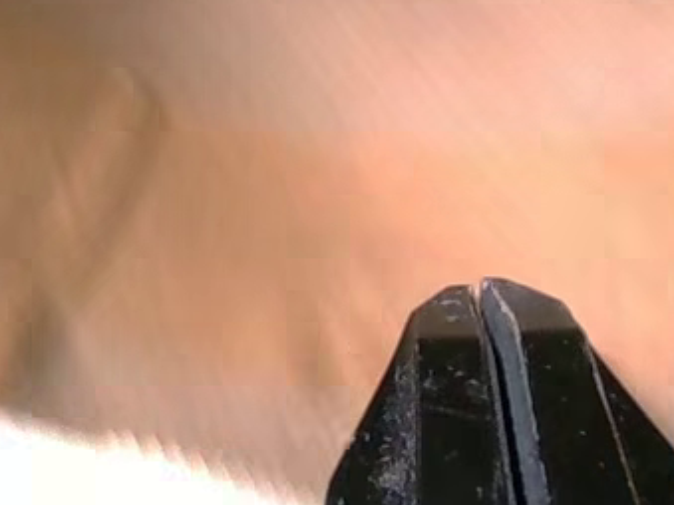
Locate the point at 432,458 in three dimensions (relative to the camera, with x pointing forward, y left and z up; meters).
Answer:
(0.065, -0.008, -0.017)

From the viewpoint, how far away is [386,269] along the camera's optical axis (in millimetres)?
106

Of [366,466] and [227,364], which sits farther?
[227,364]

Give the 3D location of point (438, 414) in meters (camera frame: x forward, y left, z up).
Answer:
(0.069, -0.009, -0.014)

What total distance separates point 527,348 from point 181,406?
0.05 metres

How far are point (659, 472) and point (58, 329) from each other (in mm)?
81

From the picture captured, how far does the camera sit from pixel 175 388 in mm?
106

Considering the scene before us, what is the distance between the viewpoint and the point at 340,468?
0.07 meters

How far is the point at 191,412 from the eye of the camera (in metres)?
0.10

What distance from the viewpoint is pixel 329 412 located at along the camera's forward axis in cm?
9.9

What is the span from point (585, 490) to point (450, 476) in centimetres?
1.1

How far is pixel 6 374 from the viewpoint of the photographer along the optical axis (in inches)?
4.41

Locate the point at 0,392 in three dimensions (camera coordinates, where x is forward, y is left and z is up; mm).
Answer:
(112, 46, -19)

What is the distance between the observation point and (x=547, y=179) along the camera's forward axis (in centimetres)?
10.9

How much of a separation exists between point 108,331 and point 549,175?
0.07 meters

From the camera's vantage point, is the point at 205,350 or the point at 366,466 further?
the point at 205,350

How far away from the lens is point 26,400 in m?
0.11

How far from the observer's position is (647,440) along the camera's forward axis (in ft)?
0.22

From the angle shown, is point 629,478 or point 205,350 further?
point 205,350
